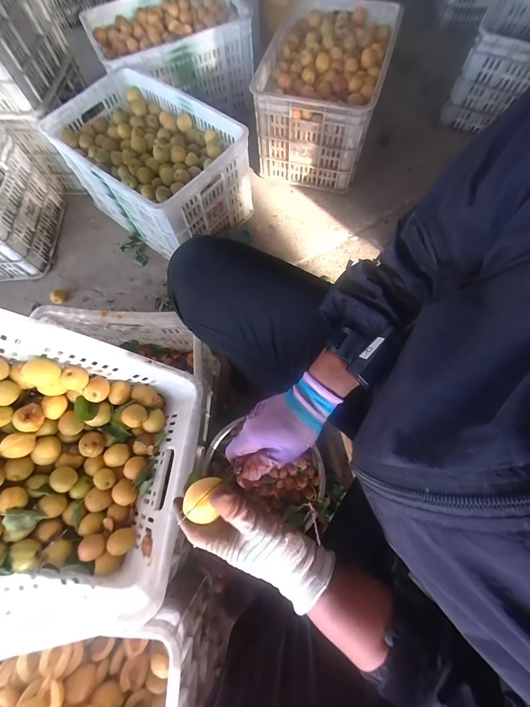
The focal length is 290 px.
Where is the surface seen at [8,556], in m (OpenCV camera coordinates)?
(-0.400, 0.316, 0.457)

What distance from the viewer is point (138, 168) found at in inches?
29.95

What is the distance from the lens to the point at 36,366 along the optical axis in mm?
455

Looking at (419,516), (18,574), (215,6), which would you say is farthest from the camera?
(215,6)

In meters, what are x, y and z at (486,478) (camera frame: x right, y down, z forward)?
(0.103, 0.058, 0.136)

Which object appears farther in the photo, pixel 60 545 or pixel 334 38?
pixel 334 38

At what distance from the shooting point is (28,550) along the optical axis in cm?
47.1

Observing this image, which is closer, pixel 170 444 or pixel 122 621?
pixel 122 621

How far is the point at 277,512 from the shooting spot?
67.3cm

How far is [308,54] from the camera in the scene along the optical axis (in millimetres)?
673

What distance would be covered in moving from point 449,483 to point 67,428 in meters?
0.581

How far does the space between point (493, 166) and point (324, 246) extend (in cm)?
75.5

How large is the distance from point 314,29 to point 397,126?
40.7cm

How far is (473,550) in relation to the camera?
142 millimetres

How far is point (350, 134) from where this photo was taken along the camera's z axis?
75.0 centimetres

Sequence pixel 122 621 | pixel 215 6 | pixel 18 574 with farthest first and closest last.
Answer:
pixel 215 6, pixel 18 574, pixel 122 621

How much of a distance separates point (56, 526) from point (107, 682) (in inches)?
10.40

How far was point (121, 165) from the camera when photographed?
793 millimetres

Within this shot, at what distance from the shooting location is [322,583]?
280 mm

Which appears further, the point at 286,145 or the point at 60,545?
the point at 286,145

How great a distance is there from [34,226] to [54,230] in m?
0.080

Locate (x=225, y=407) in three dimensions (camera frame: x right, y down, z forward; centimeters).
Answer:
(-10.8, 14.7, 80.2)

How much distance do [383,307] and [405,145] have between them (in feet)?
3.465
